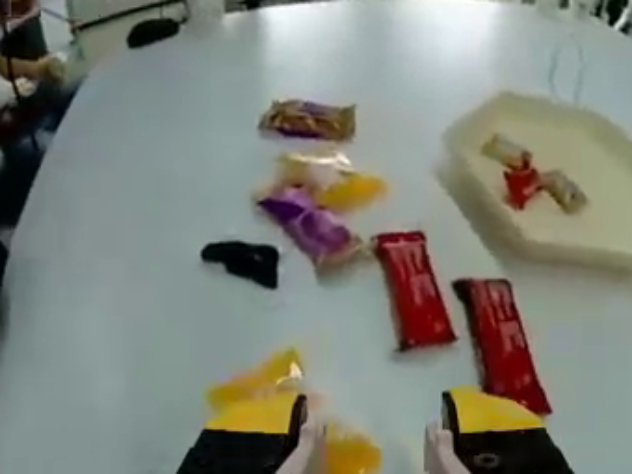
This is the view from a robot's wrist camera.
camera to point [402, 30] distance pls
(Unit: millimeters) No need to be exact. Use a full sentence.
Looking through the camera, point [402, 30] is about 548 mm away.

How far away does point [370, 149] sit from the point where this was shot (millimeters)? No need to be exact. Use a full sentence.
Point [370, 149] appears at a camera distance of 327 mm.

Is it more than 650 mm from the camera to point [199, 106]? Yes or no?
No

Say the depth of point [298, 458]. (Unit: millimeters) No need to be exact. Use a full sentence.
From the lens, point [298, 458] is about 73 mm away.

